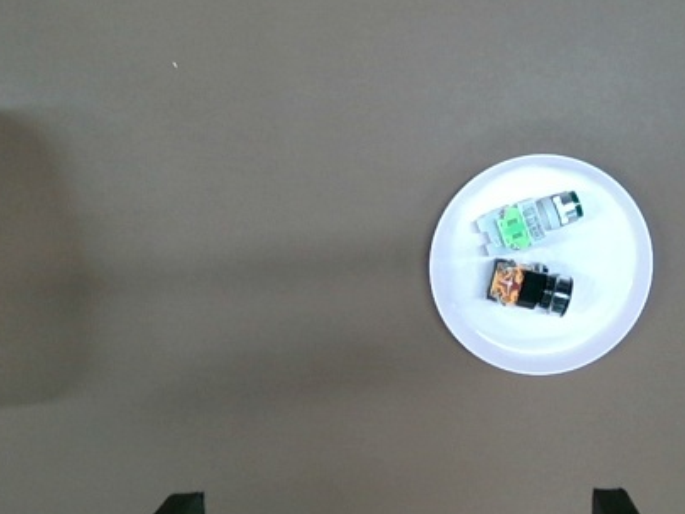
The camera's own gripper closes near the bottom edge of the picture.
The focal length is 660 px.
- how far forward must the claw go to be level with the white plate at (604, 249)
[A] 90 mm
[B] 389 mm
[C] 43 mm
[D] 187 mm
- B
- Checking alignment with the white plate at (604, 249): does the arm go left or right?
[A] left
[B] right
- B
